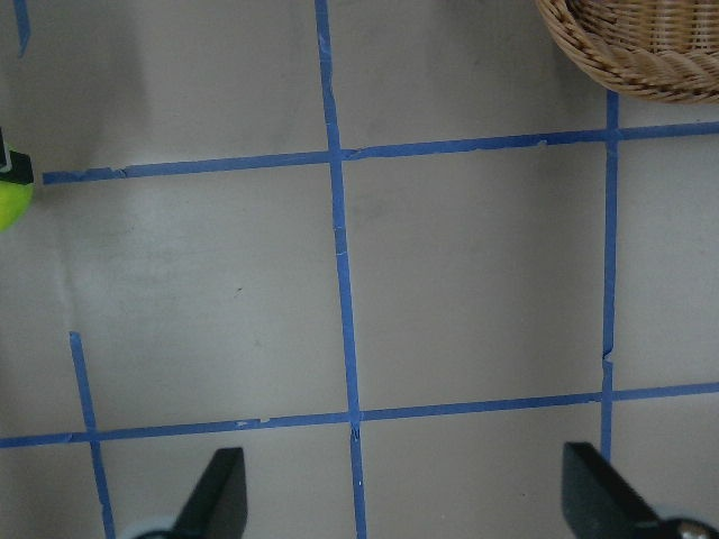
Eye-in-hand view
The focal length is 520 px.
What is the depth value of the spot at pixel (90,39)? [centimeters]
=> 42.2 cm, roughly.
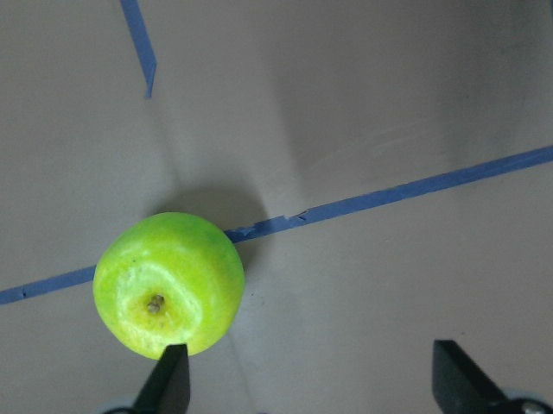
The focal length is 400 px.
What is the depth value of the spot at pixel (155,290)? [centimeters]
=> 21.1 cm, roughly.
